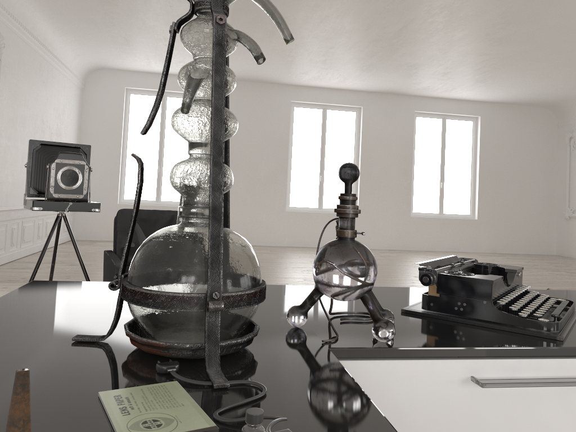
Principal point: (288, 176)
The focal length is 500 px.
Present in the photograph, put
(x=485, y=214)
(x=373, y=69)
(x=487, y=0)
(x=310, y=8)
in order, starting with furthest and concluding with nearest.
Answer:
1. (x=485, y=214)
2. (x=373, y=69)
3. (x=310, y=8)
4. (x=487, y=0)

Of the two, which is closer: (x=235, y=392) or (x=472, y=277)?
(x=235, y=392)

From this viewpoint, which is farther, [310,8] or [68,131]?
[68,131]

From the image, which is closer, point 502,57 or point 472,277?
point 472,277

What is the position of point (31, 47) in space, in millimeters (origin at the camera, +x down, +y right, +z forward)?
(-1989, -3969, 7685)

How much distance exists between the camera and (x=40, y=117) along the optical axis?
27.3 ft

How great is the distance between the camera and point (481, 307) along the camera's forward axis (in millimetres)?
1022

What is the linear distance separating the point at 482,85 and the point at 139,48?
727 centimetres

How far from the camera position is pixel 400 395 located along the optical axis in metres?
0.83

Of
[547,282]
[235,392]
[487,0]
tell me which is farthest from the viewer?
[547,282]

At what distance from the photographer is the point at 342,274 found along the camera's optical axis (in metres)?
0.86

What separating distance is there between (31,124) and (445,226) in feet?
30.9

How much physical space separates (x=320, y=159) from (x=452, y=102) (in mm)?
3690

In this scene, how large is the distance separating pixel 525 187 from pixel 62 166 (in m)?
11.9

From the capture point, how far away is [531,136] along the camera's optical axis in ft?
42.3

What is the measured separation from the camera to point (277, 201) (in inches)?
460

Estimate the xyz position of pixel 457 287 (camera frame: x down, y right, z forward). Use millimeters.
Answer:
(236, 359, 1054)

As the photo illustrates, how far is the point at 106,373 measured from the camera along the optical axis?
2.13 feet

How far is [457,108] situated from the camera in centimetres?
1256

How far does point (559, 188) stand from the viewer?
12.9 meters

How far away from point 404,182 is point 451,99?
2.46m

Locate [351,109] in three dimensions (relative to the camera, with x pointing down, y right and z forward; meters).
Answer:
(-1.64, 1.57, 12.21)

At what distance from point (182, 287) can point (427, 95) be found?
1226 cm
